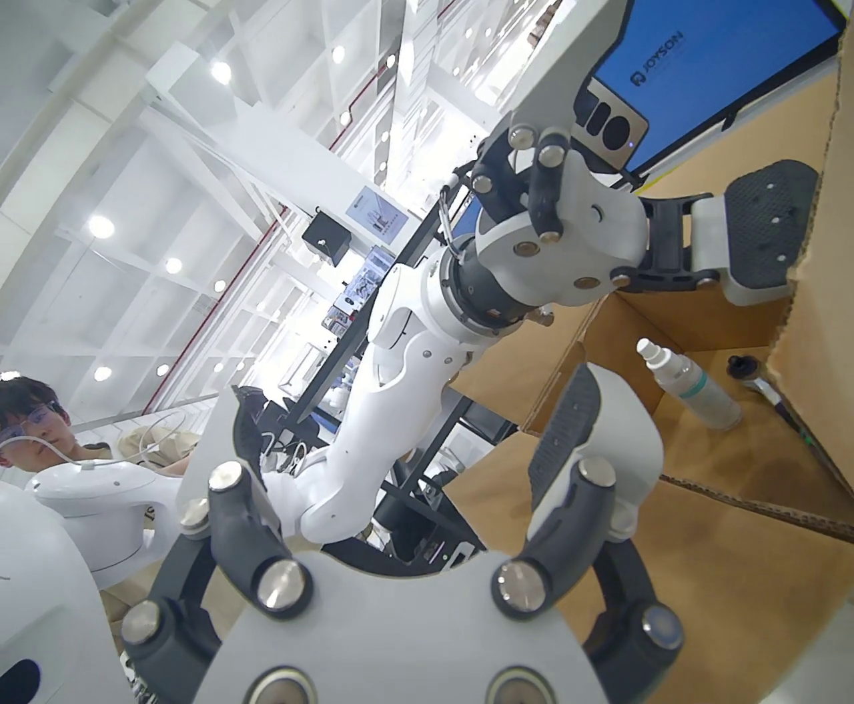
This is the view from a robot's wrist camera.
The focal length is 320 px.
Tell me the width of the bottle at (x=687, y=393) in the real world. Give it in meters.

That'd be about 0.039 meters.

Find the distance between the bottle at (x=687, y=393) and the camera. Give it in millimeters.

About 313 millimeters.

